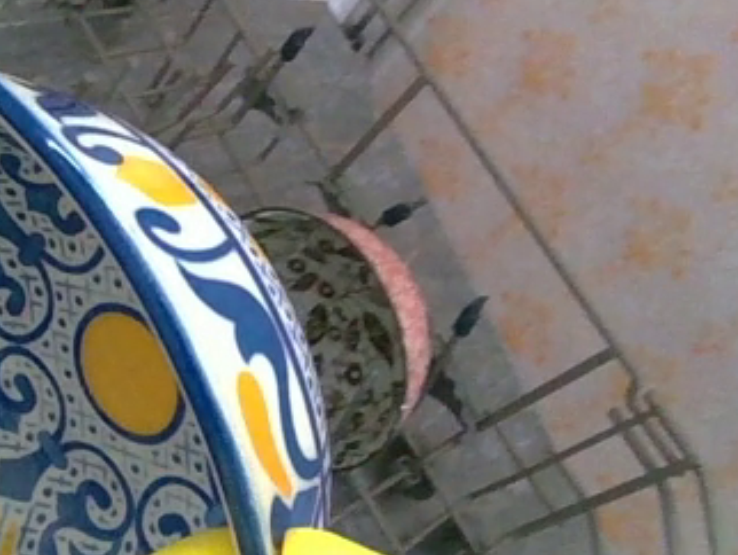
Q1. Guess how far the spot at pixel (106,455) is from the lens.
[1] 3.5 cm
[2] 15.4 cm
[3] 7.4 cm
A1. [2]

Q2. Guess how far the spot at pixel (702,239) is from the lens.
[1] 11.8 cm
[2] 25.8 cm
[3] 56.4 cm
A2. [3]

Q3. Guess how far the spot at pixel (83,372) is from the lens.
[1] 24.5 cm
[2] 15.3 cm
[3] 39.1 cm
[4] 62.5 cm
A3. [2]

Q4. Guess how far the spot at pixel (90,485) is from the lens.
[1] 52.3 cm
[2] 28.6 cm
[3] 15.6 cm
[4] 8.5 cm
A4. [3]

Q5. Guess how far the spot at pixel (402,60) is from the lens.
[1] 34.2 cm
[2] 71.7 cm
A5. [2]

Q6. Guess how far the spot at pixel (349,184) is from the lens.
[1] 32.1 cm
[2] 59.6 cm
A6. [2]

